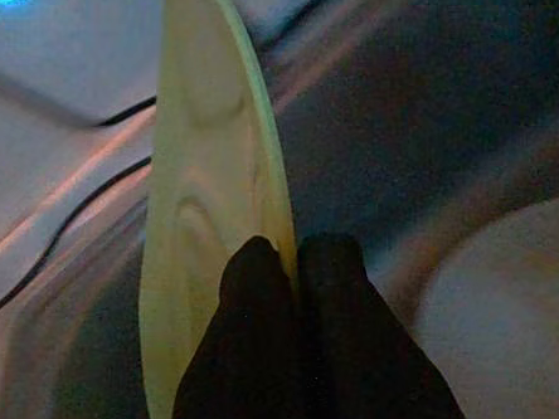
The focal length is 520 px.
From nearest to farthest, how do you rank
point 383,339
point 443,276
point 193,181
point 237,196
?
1. point 383,339
2. point 237,196
3. point 193,181
4. point 443,276

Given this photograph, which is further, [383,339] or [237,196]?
[237,196]

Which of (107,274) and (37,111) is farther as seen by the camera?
(37,111)

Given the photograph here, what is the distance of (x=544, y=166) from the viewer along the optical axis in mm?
399

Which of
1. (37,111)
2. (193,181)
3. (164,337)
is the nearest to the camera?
(193,181)

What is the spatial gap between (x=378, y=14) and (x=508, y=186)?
0.165 m

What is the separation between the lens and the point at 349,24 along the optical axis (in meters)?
0.379

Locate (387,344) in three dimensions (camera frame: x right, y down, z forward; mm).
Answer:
(14, 18, 67)

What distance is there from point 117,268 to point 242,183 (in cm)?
22.0

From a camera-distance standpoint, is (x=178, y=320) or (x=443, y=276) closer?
(x=178, y=320)

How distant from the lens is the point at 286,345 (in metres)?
0.069

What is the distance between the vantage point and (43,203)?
407mm

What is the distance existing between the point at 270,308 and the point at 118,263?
0.914 ft

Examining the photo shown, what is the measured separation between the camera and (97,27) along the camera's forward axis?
380mm

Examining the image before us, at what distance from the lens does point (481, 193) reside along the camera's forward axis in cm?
40.5

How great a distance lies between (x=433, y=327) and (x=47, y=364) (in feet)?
0.744

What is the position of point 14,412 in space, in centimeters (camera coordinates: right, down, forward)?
(-14.3, 10.9, 26.2)

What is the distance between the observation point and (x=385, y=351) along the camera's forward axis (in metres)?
0.066

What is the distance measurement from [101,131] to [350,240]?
1.171ft

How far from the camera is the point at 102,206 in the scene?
41.0 centimetres

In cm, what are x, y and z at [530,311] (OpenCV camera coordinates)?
(14.3, 5.9, 29.6)

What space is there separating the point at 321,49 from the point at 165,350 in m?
0.255

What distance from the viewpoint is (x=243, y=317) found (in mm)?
73
